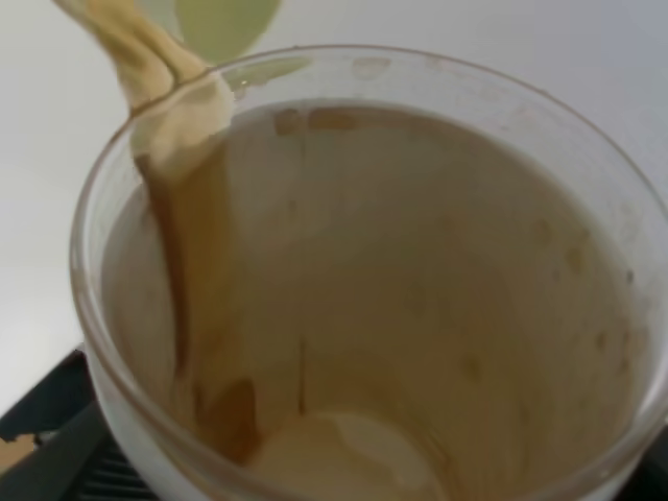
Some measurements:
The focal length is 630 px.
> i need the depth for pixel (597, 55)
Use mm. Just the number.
346
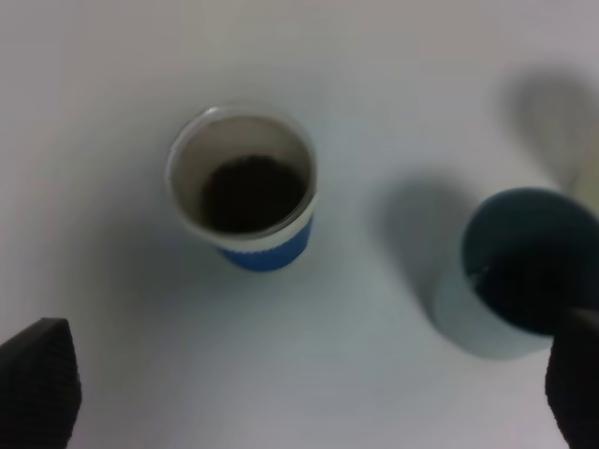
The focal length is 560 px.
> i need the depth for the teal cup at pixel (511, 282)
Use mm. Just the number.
333
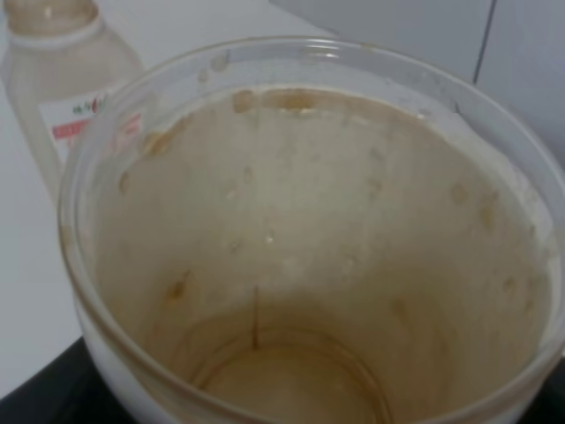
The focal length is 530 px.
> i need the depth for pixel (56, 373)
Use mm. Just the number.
91
